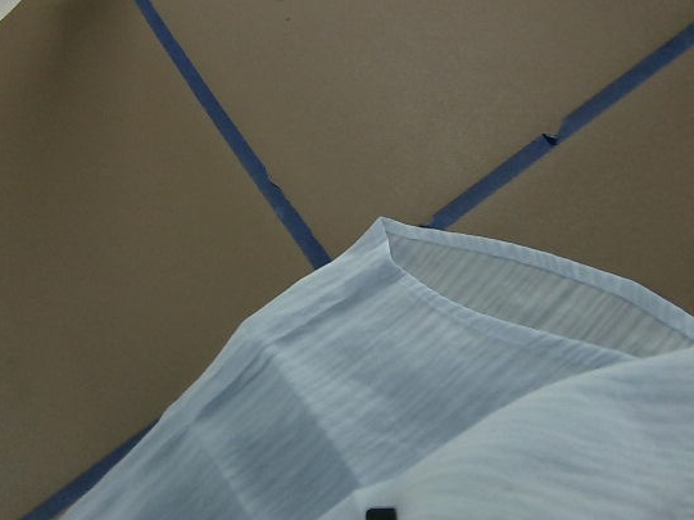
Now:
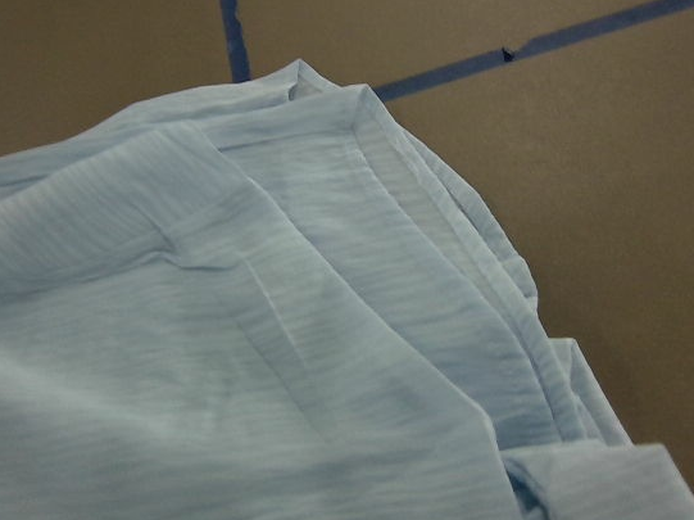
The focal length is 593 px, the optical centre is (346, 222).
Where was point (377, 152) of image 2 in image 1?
[478, 272]
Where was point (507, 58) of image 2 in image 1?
[552, 142]
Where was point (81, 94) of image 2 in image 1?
[147, 306]
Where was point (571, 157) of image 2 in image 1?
[661, 218]
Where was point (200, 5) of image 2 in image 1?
[228, 180]
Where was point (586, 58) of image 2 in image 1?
[625, 120]
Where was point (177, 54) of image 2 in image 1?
[228, 235]
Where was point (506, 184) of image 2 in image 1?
[615, 263]
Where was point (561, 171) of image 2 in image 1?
[659, 235]
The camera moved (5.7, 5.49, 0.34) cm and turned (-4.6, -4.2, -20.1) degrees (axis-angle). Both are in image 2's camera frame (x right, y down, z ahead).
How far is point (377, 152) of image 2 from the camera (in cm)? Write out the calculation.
Match in image 1: (478, 272)
Lens distortion: small
With the camera's turn undone = (478, 272) rotated by (4.6, 4.2, 20.1) degrees = (505, 276)
Parallax in x = 505 - 377 = 128 px
Pixels from centre = 505 - 346 = 159 px
Depth = (focal length · move right - pixels from centre · move ahead) / parallax = (593 · 5.7 - 159 · 0.34) / 128 = (3380.1 - 54.06) / 128 = 3326.04 / 128 = 26.0 cm
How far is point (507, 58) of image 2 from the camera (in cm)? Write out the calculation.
Match in image 1: (552, 142)
Lens distortion: small
With the camera's turn undone = (552, 142) rotated by (4.6, 4.2, 20.1) degrees = (628, 178)
Parallax in x = 628 - 507 = 121 px
Pixels from centre = 628 - 346 = 282 px
Depth = (focal length · move right - pixels from centre · move ahead) / parallax = (593 · 5.7 - 282 · 0.34) / 121 = (3380.1 - 95.88) / 121 = 3284.22 / 121 = 27.1 cm
